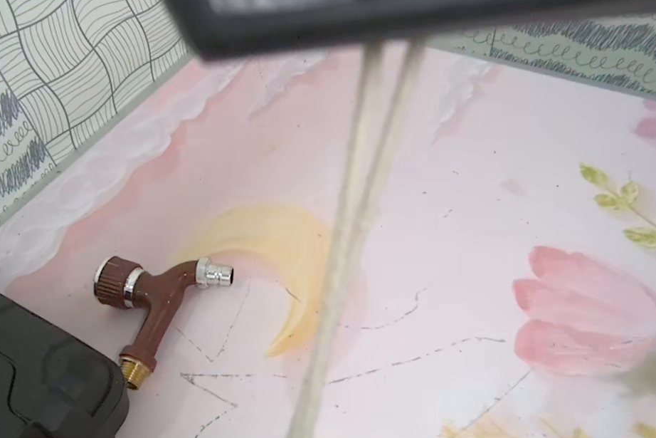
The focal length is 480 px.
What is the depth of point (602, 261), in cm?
36.8
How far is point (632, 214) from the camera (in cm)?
38.9
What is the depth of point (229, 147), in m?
0.510
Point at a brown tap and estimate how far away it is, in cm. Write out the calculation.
Pixel: (125, 285)
Edges: (106, 261), (171, 319)
Apparent span = √((171 − 106)² + (319 − 261)²) = 87 px
Physical span ≈ 7.0 cm
Depth = focal length × physical span ÷ apparent span = 480 × 7.0 ÷ 87 = 38.6 cm
